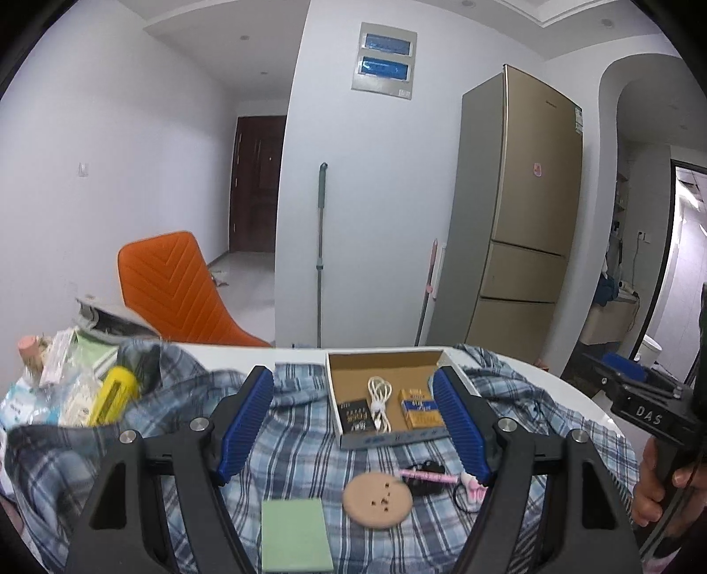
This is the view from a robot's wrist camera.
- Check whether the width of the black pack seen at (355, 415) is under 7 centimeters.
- Yes
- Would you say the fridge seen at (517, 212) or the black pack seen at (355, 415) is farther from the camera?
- The fridge
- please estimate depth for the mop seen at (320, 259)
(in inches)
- 57.1 inches
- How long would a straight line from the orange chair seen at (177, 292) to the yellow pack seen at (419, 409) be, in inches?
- 32.7 inches
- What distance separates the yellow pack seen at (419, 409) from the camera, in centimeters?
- 39.8 centimeters
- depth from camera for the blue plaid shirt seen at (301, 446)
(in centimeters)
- 33.0 centimeters
